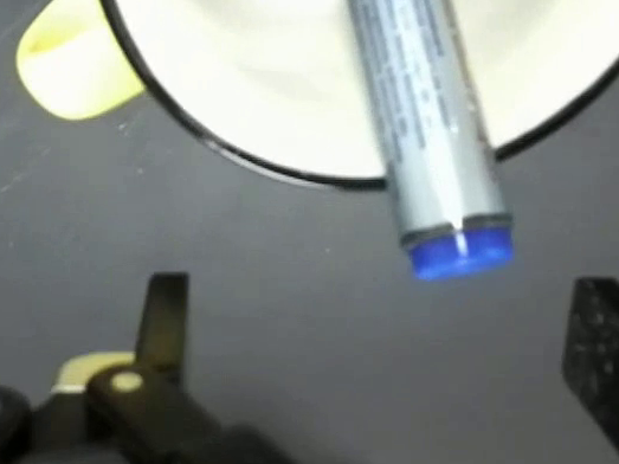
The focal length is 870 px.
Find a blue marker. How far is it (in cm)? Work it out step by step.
Position in the image: (407, 36)
Edge pixels: (355, 38), (453, 14)
Size in the image = sqrt((453 - 355)**2 + (38 - 14)**2) = 101 px
Actual size ~ 1.6 cm
Distance from the camera = focal length * actual size / size in the image = 870 * 1.6 / 101 = 13.8 cm
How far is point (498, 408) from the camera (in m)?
0.321
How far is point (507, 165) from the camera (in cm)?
26.1
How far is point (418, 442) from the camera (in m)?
0.331
